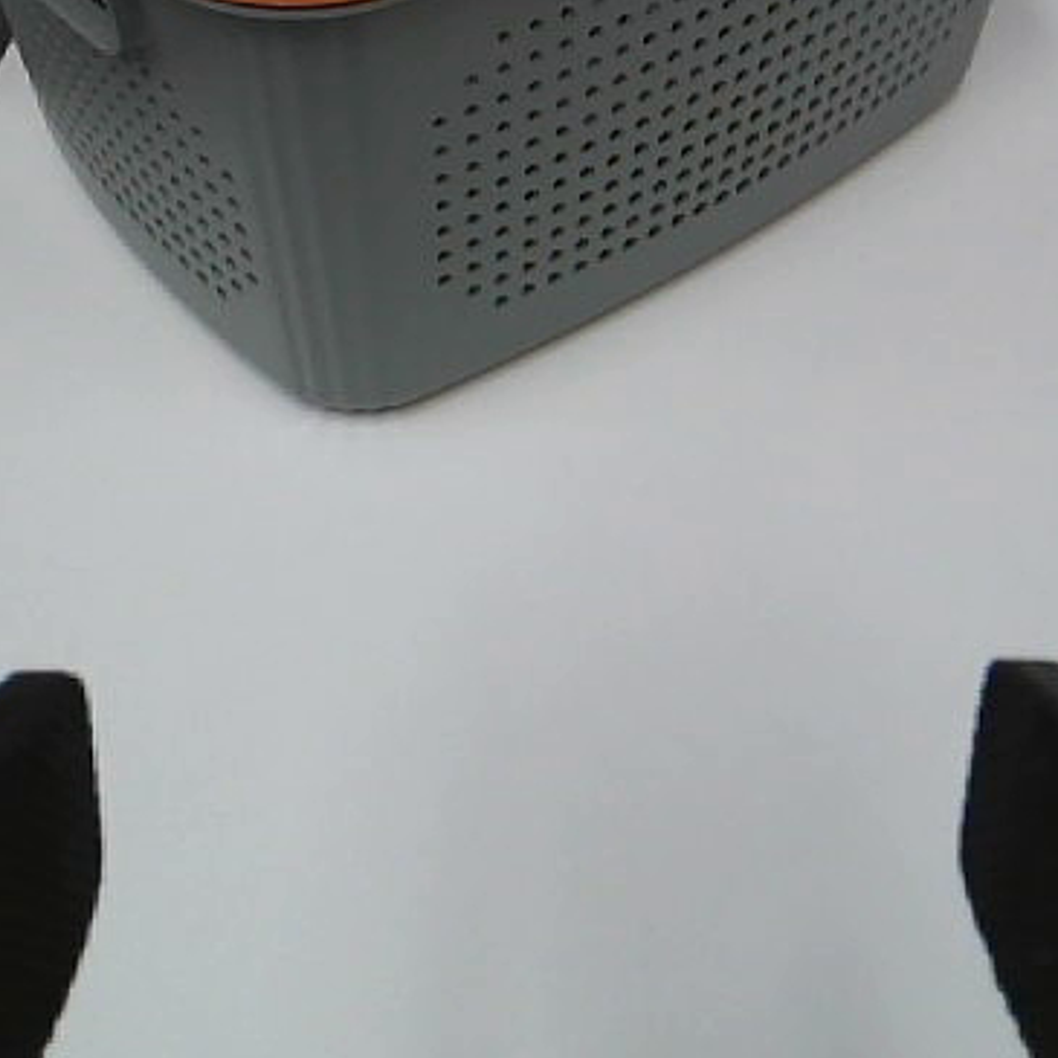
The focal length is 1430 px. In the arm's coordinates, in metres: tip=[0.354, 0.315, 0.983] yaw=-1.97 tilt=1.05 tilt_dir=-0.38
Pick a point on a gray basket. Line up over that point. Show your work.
Gray basket: at (737, 140)
Spot straight below the gripper: below the image
Gap right in the image ≈ 0.069 m
Gap up in the image ≈ 0.319 m
Image right, in the arm's axes = (cos(yaw), sin(yaw)) = (cos(-1.97), sin(-1.97)) = (-0.389, -0.921)
Image up, in the arm's axes = (-sin(yaw), cos(yaw)) = (0.921, -0.389)
Move = gap right * image right + gap up * image up = 0.069 * (-0.389, -0.921) + 0.319 * (0.921, -0.389) = (0.267, -0.188) m
Target = tip + move = (0.354, 0.315) + (0.267, -0.188) = (0.621, 0.127) m
Length of the move = sqrt(0.267^2 + (-0.188)^2) = 0.327 m
Already lined up (within 0.02 m)? 0.327 >= 0.02, so no
